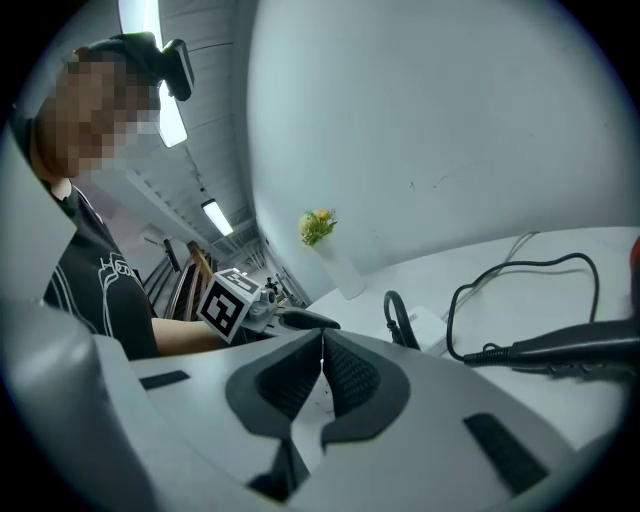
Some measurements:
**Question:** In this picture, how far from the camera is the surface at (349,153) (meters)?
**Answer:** It's 0.490 m away.

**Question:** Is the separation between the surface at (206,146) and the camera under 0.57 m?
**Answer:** no

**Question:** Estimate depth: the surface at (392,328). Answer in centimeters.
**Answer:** It's about 17.0 cm away.

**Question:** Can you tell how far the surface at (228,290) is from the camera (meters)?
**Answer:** Depth: 0.165 m.

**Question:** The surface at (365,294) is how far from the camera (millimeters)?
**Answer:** 486 mm or so.

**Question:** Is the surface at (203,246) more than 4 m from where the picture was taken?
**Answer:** no

